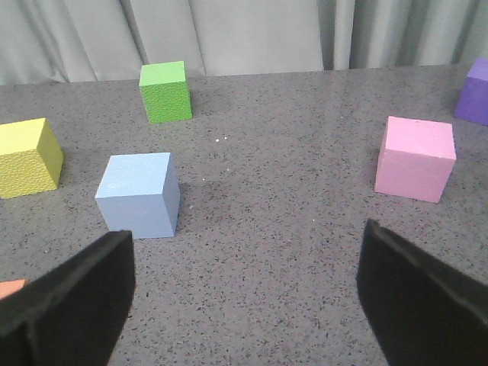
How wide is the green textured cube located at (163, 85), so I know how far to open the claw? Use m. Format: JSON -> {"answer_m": 0.062}
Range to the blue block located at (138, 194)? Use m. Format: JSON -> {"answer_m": 0.334}
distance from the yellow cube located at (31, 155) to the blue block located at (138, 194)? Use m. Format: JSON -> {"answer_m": 0.153}
